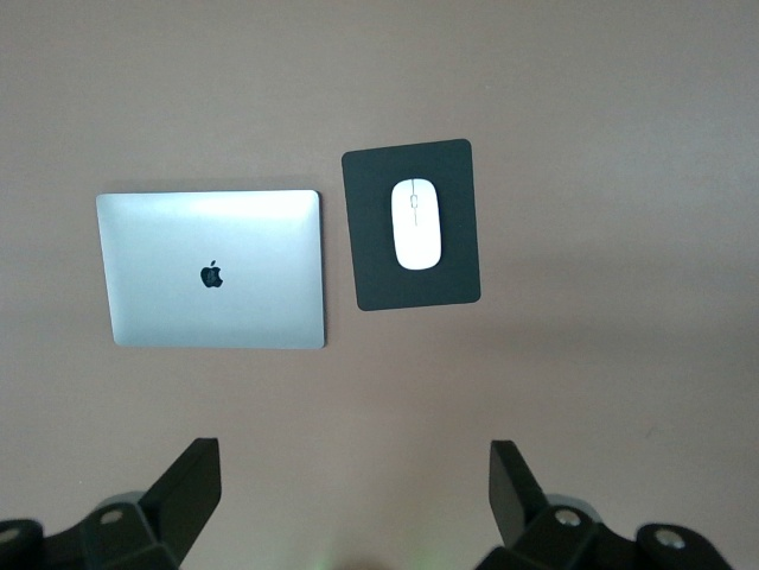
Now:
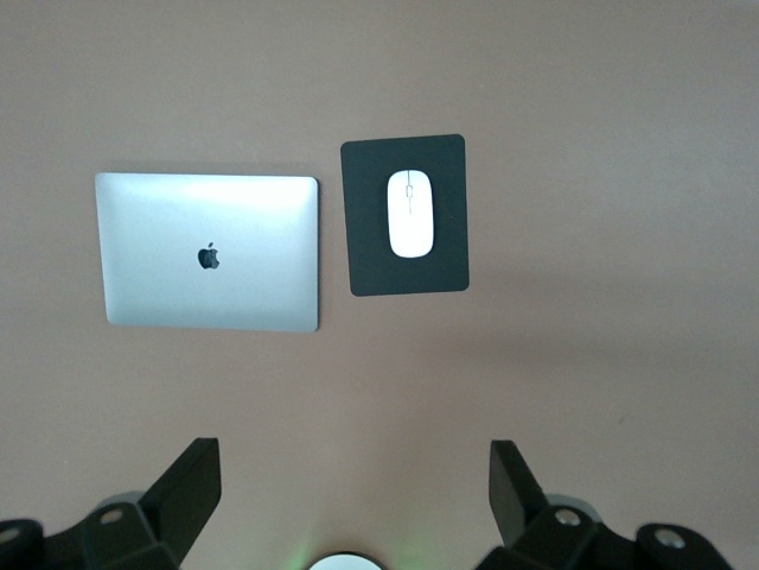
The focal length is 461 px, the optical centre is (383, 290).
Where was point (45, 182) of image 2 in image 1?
[48, 205]
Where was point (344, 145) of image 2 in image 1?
[345, 155]
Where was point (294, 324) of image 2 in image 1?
[301, 341]
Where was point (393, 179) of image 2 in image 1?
[396, 189]
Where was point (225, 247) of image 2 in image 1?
[228, 265]
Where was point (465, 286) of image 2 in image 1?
[477, 298]
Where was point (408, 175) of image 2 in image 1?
[412, 184]
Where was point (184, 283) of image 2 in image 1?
[188, 302]
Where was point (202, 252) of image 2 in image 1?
[204, 270]
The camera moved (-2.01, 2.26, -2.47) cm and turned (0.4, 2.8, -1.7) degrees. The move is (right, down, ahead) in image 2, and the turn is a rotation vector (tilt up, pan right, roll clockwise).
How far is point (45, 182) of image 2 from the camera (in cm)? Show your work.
Same point in image 1: (48, 205)
Lens distortion: small
Without the rotation = (48, 205) rotated by (-0.4, -2.8, 1.7) degrees = (16, 195)
Shift in x = 16 − 45 = -29 px
Pixels from centre = 16 − 383 = -367 px
Depth = (focal length × move right − pixels from centre × move ahead) ÷ shift = (461 × (-2.01) − (-367) × (-2.47)) ÷ (-29) = (-926.61 − 906.49) ÷ (-29) = -1833.1 ÷ (-29) = 63.2 cm
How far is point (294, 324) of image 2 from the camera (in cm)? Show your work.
Same point in image 1: (301, 341)
Lens distortion: small
Without the rotation = (301, 341) rotated by (-0.4, -2.8, 1.7) degrees = (276, 342)
Shift in x = 276 − 294 = -18 px
Pixels from centre = 276 − 383 = -107 px
Depth = (focal length × move right − pixels from centre × move ahead) ÷ shift = (461 × (-2.01) − (-107) × (-2.47)) ÷ (-18) = (-926.61 − 264.29) ÷ (-18) = -1190.9 ÷ (-18) = 66.2 cm
